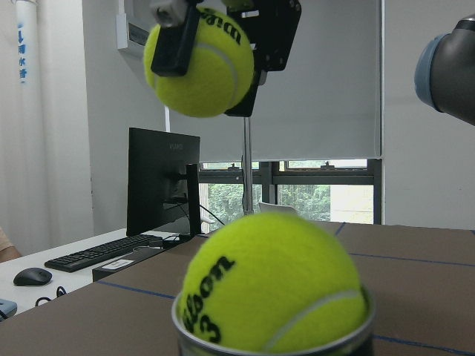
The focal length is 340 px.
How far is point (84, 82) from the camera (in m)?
2.17
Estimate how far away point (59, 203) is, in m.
2.33
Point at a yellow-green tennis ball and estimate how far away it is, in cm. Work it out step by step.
Location: (217, 81)
Edges: (150, 85), (249, 44)
Apparent size = √((249 - 150)² + (85 - 44)²) = 107 px
True size ≈ 6.4 cm
Depth = focal length · true size / apparent size = 340 · 6.4 / 107 = 20.3 cm
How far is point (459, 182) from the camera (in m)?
2.12
